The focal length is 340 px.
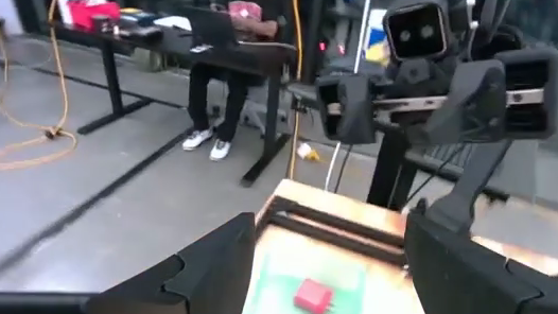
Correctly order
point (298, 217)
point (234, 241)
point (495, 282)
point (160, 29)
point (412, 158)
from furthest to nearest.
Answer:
point (160, 29) → point (412, 158) → point (298, 217) → point (234, 241) → point (495, 282)

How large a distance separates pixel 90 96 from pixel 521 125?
3541 mm

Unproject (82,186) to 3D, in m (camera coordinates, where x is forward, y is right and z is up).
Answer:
(2.123, -1.186, -0.178)

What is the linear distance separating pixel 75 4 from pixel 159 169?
1123 millimetres

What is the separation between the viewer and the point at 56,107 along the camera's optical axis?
2958 mm

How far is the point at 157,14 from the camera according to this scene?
2586 millimetres

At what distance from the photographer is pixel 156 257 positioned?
1.694m

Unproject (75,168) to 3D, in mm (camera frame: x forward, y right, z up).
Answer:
(2265, -1304, -74)

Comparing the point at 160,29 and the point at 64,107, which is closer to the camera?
the point at 160,29

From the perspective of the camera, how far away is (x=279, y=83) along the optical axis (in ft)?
7.328

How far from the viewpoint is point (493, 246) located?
0.765 metres

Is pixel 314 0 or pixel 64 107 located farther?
pixel 64 107

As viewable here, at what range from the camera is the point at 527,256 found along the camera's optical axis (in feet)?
2.433

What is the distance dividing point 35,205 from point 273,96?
4.941 ft

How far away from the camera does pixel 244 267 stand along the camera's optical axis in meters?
0.091

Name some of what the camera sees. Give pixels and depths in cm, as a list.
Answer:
- person (244, 32): 227.7 cm

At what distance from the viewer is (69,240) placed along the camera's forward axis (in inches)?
68.87

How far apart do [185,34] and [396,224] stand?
6.417ft
